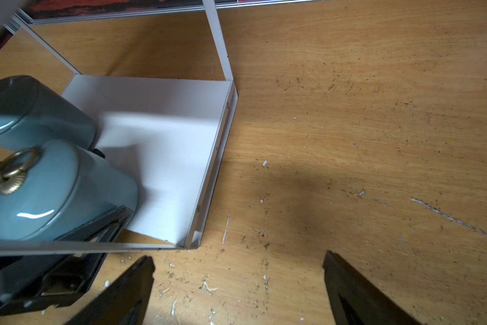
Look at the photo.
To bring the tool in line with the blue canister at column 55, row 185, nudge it left.
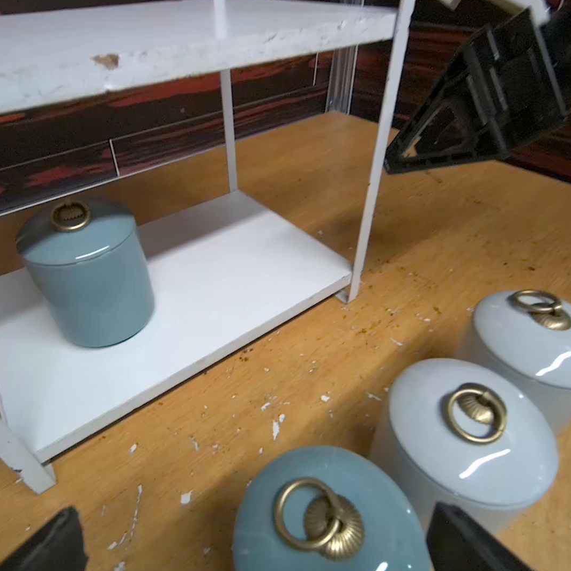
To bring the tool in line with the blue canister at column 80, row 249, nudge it left.
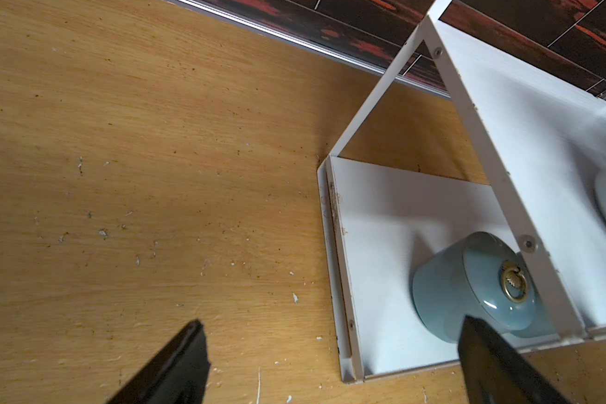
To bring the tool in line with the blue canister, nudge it right.
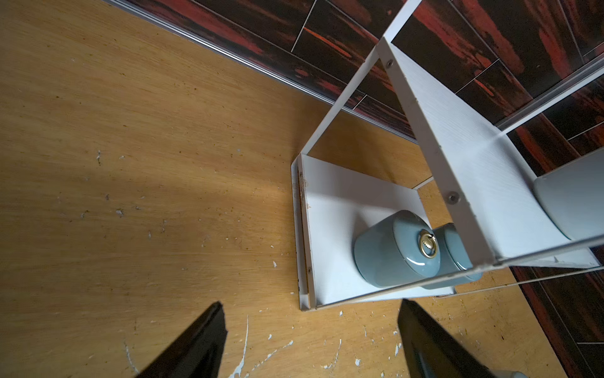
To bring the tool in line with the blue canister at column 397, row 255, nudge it right.
